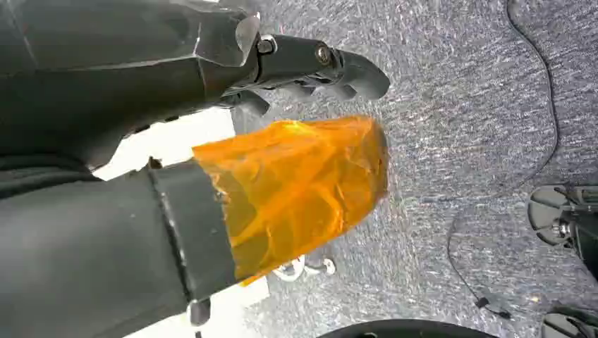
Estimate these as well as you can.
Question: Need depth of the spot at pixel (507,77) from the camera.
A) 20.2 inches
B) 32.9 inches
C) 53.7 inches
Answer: A

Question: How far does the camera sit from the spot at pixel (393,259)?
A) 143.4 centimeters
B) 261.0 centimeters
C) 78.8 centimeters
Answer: C

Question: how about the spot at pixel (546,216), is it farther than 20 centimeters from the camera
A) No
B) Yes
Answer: B

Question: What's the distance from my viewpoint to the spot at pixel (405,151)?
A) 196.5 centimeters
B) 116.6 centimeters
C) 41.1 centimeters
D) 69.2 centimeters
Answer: D

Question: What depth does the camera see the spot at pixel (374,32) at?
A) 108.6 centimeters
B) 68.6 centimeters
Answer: B

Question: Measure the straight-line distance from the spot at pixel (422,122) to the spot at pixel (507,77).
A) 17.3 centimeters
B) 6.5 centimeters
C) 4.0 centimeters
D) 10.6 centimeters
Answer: A

